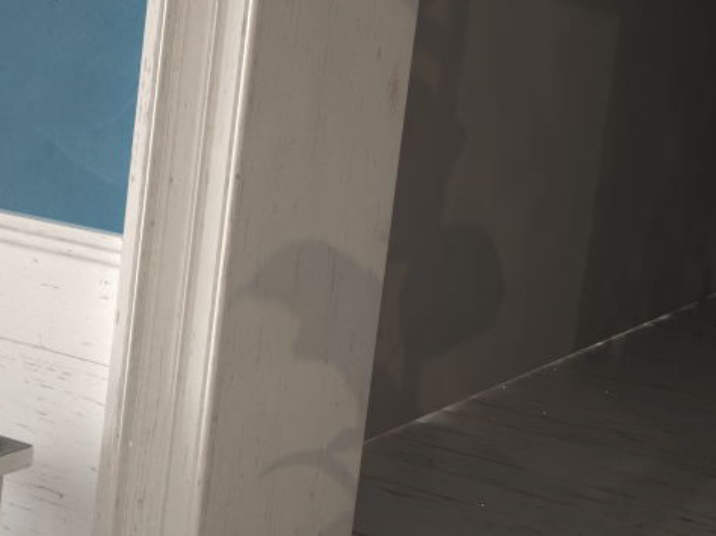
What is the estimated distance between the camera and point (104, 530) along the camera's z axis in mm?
1648

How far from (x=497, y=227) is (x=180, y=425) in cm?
201

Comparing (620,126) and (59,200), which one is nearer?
(59,200)

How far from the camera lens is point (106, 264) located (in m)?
1.68

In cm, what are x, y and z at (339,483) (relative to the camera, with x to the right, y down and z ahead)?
(-3, 31, 194)

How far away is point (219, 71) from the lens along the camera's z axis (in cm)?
155

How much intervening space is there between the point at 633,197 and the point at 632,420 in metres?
1.29

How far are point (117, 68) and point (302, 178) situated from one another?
0.87 feet

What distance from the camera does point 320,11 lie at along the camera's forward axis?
1650 mm

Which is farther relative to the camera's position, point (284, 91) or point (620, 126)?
point (620, 126)

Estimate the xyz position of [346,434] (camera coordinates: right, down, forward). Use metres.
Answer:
(-0.02, 0.24, 1.93)

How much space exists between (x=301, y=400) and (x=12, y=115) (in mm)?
530

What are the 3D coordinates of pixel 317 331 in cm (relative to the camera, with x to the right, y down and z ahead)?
(-5, 8, 179)

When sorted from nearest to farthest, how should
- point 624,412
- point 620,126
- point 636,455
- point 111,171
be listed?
point 111,171
point 636,455
point 624,412
point 620,126

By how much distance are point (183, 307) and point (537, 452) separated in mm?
1691

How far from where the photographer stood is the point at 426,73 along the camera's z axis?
2.97 m

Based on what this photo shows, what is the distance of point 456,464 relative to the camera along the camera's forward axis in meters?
2.94

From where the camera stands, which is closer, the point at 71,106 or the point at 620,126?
the point at 71,106

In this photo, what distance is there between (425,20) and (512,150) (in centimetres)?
70

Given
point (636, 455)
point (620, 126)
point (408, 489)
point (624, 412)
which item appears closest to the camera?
point (408, 489)

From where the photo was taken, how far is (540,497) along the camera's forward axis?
2.78 metres

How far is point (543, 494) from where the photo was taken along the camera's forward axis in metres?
2.80

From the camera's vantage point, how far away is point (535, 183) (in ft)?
12.2
